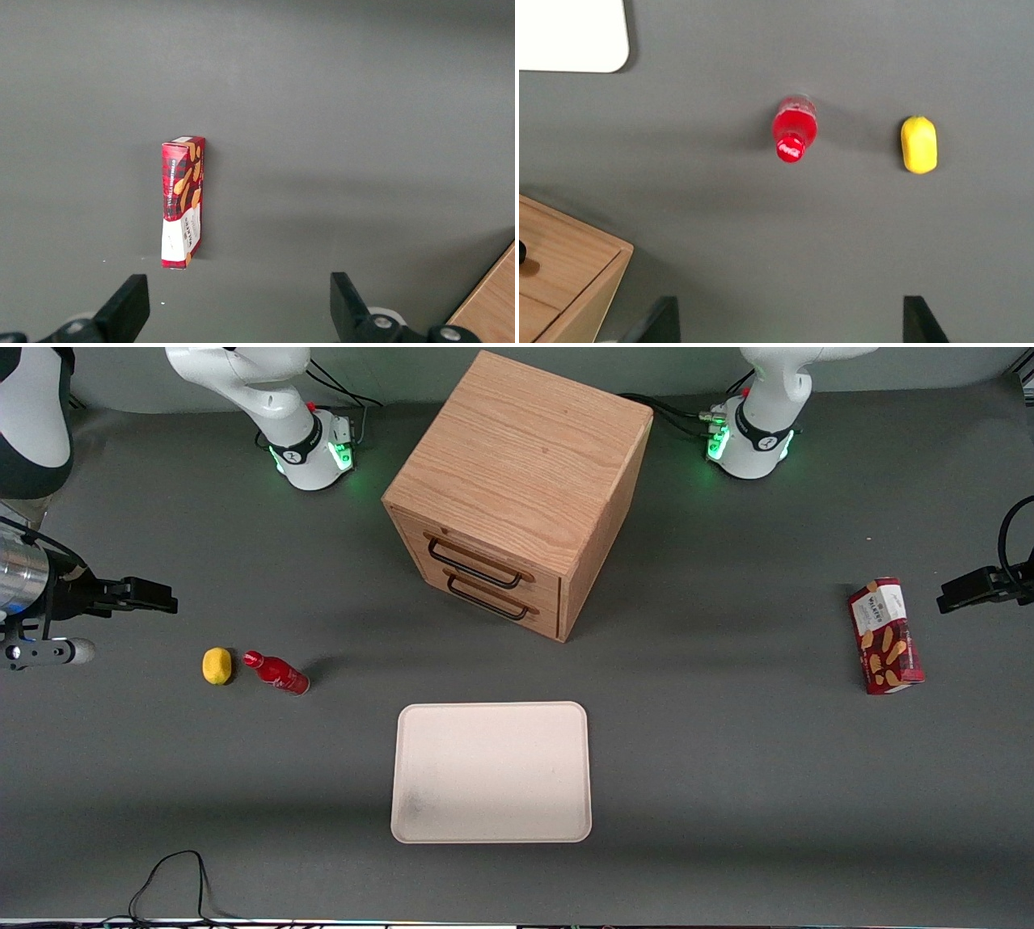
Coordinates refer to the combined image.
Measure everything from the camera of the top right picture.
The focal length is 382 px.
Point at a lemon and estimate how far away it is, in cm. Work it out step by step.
Location: (918, 144)
Edge pixels: (918, 116), (918, 174)
Apparent span = 174 − 116 = 58 px
Physical span ≈ 7.8 cm
Distance = focal length × physical span / apparent span = 382 × 7.8 / 58 = 51.4 cm
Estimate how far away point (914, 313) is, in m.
0.124
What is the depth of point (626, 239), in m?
0.611
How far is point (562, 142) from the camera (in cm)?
55.3
